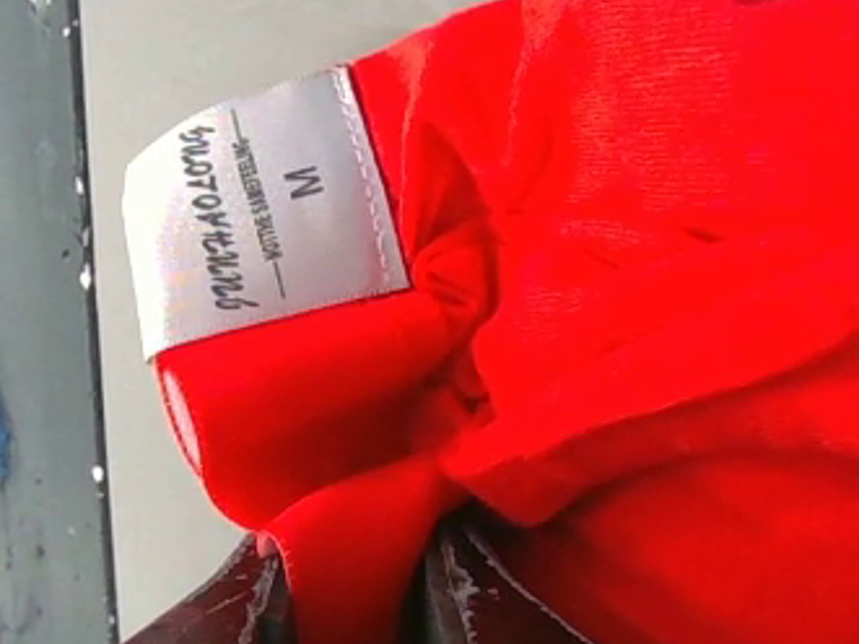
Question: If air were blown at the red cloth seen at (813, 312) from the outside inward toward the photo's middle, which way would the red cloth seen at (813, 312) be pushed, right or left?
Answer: Left.

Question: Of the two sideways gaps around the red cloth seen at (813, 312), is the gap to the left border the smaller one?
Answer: No.

